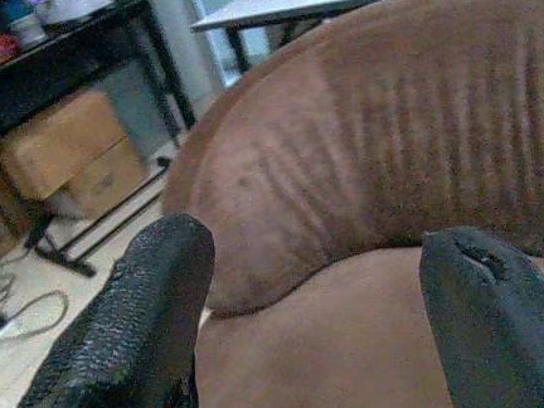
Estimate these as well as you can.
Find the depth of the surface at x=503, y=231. 76.5 cm
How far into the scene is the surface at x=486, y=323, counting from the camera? 7.3 cm
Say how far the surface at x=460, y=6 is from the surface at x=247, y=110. 34.7 cm
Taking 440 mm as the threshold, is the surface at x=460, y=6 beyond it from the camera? yes
